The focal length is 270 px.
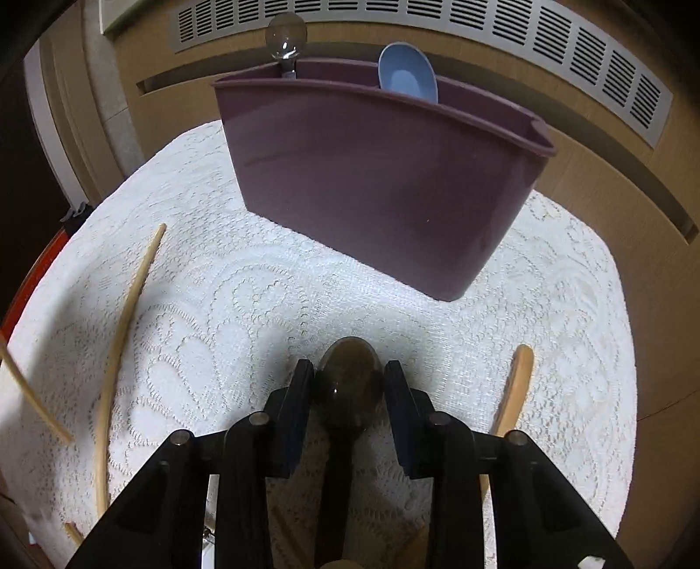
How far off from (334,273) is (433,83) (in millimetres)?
132

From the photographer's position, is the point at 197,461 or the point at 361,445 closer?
the point at 197,461

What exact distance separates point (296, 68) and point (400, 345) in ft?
0.683

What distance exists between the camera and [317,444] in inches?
4.25

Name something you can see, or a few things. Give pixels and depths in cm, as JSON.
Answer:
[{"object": "white cloth", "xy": [218, 298], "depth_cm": 14.8}, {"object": "dark spoon", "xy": [347, 385], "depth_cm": 11.2}]

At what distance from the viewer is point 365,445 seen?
0.109 meters

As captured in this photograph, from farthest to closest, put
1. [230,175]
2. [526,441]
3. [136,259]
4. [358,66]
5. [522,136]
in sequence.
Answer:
1. [230,175]
2. [136,259]
3. [358,66]
4. [522,136]
5. [526,441]

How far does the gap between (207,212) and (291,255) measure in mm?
93

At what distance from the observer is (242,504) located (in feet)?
0.153

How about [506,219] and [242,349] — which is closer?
[506,219]

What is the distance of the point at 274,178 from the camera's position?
149mm

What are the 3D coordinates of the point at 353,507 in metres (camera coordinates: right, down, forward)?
(0.002, 0.093, 0.092)

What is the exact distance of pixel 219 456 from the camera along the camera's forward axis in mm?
67

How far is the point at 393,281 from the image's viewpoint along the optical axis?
158mm

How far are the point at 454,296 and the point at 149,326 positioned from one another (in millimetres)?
187

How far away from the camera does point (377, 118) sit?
9.0 centimetres

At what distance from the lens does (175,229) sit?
0.179 metres

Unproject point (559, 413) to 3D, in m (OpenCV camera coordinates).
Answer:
(0.125, 0.069, 0.112)
